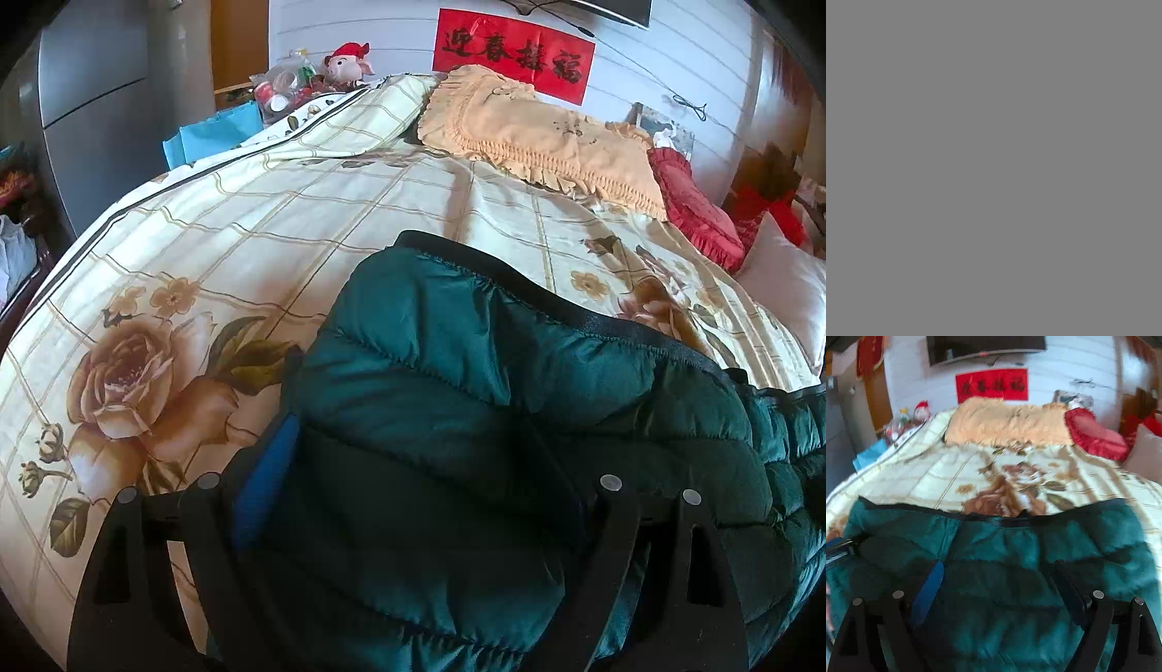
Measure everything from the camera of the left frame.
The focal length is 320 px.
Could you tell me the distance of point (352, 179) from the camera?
0.402 meters

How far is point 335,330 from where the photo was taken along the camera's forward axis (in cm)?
12.9

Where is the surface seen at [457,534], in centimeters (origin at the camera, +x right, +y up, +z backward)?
(1.6, -6.5, -9.0)

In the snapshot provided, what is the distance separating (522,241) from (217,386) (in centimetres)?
31.9

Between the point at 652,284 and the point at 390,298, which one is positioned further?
the point at 652,284

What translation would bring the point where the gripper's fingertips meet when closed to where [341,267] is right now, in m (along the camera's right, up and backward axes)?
(-0.058, 0.096, -0.136)

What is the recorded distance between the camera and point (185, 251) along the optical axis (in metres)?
0.278

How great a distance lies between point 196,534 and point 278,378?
147 mm

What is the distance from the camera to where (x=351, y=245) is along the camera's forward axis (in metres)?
0.291

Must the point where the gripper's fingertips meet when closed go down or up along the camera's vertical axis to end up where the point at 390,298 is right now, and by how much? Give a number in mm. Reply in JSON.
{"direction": "up", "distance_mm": 51}

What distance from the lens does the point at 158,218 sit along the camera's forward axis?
0.954 ft

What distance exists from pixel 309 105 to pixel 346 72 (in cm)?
29.6

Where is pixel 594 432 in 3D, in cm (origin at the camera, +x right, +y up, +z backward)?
(7.3, -3.7, -10.6)

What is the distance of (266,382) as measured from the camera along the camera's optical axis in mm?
187

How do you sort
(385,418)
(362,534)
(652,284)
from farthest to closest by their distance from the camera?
(652,284) > (385,418) > (362,534)

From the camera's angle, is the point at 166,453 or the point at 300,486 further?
the point at 166,453

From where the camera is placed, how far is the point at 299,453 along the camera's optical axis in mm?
109

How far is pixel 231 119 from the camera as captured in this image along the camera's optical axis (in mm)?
546

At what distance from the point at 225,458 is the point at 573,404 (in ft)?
0.586

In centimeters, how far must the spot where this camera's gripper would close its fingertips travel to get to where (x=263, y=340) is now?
13.4

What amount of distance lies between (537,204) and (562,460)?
414 millimetres

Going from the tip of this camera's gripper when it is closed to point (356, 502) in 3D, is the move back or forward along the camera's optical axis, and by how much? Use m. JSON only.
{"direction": "back", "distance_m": 0.034}

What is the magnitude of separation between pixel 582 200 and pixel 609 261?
0.377 metres

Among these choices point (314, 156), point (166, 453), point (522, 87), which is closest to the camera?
point (166, 453)

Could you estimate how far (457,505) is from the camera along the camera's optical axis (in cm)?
9.7

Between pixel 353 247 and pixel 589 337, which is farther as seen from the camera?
pixel 353 247

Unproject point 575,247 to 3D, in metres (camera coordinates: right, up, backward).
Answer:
(0.198, 0.107, -0.327)
